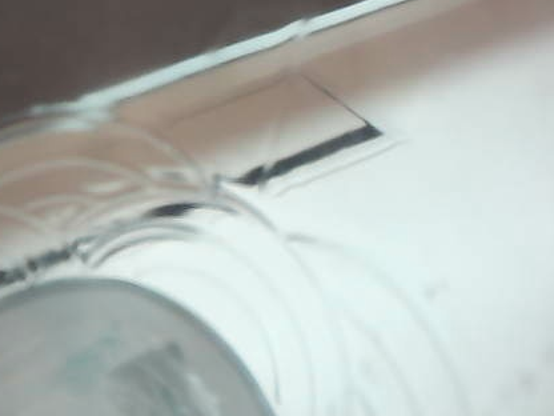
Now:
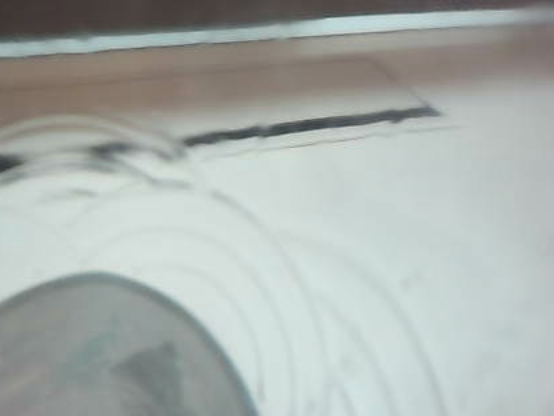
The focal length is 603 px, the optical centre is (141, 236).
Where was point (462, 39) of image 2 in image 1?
[402, 16]
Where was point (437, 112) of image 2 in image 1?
[380, 131]
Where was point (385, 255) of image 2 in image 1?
[330, 339]
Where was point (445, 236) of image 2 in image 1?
[392, 298]
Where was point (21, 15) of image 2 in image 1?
out of view
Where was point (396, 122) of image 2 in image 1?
[334, 150]
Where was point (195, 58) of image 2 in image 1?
[120, 112]
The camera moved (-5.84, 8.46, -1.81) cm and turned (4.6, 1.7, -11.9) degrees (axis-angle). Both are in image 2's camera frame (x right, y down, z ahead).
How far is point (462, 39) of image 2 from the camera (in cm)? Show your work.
In image 1: (402, 16)
Lens distortion: small
Corrected for the turn = (402, 16) rotated by (-4.6, -1.7, 11.9) degrees = (409, 126)
Shift in y = 126 − 39 = 87 px
Pixels from centre = 126 − 236 = -110 px
Depth = (focal length × move down − pixels from centre × move ahead) / shift = (603 × 8.46 − (-110) × (-1.81)) / 87 = (5101.38 − 199.1) / 87 = 4902.28 / 87 = 56.3 cm
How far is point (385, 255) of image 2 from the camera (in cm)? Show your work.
In image 1: (330, 339)
Lens distortion: small
Corrected for the turn = (330, 339) rotated by (-4.6, -1.7, 11.9) degrees = (284, 424)
Shift in y = 424 − 255 = 169 px
Pixels from centre = 424 − 236 = 188 px
Depth = (focal length × move down − pixels from centre × move ahead) / shift = (603 × 8.46 − 188 × (-1.81)) / 169 = (5101.38 − (-340.28)) / 169 = 5441.66 / 169 = 32.2 cm
